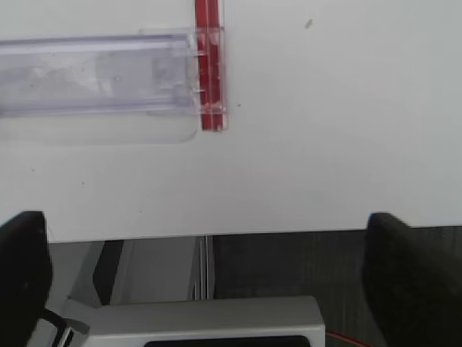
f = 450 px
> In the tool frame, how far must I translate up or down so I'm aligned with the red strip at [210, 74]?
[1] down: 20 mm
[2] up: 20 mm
2
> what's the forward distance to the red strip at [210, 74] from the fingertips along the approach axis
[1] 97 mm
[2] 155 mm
1
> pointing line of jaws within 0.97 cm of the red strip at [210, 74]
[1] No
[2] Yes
1
